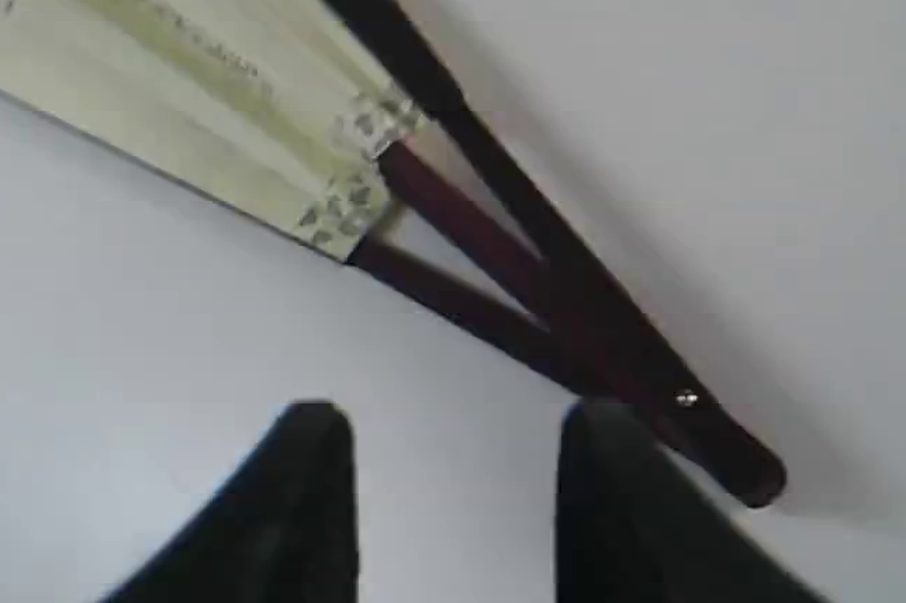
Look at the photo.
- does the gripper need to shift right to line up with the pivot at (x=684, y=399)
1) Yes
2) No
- 1)
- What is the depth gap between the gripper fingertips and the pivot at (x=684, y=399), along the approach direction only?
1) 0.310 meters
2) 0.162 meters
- 2)
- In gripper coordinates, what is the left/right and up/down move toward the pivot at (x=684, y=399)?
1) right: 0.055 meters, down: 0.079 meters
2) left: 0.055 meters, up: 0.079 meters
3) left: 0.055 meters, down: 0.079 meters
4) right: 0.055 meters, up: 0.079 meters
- 1)
